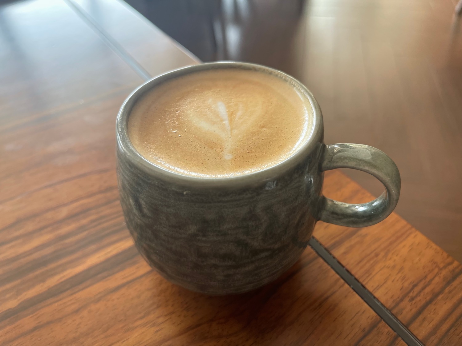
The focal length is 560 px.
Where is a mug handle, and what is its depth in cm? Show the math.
Pixel: (367, 166)
Opposite edges: (358, 226), (362, 145)
Apparent size = √((362 - 358)² + (226 - 145)²) = 81 px
Physical size ≈ 3.5 cm
Distance = focal length × physical size / apparent size = 560 × 3.5 / 81 = 24.2 cm
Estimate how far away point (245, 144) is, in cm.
25.0
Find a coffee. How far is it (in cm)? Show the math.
Pixel: (220, 122)
Opposite edges: (128, 129), (312, 116)
Apparent size = √((312 - 128)² + (129 - 116)²) = 184 px
Physical size ≈ 8.5 cm
Distance = focal length × physical size / apparent size = 560 × 8.5 / 184 = 25.9 cm
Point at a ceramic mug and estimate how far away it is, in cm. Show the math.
Pixel: (241, 204)
Opposite edges: (125, 218), (400, 184)
Apparent size = √((400 - 125)² + (218 - 184)²) = 277 px
Physical size ≈ 11.3 cm
Distance = focal length × physical size / apparent size = 560 × 11.3 / 277 = 22.8 cm
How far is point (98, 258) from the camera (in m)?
0.282
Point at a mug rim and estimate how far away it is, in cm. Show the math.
Pixel: (215, 180)
Opposite edges: (115, 129), (322, 131)
Apparent size = √((322 - 115)² + (131 - 129)²) = 207 px
Physical size ≈ 8.4 cm
Distance = focal length × physical size / apparent size = 560 × 8.4 / 207 = 22.7 cm
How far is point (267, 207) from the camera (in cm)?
21.9
